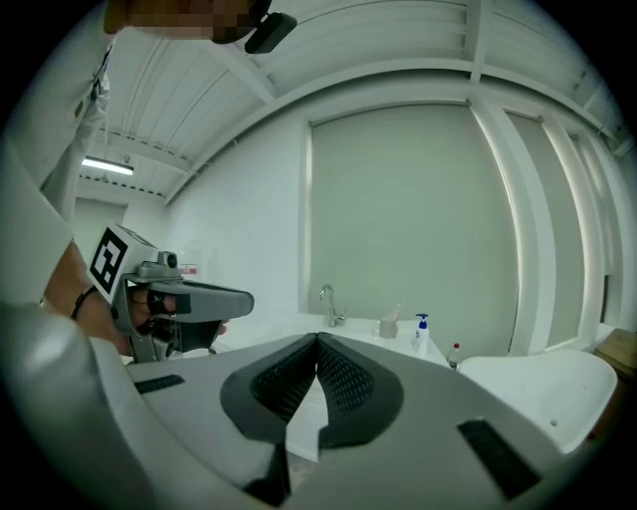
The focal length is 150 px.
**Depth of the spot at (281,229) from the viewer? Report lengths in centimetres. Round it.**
110

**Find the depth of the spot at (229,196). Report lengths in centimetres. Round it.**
142

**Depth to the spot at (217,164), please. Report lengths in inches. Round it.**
65

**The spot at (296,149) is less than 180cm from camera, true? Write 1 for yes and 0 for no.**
1

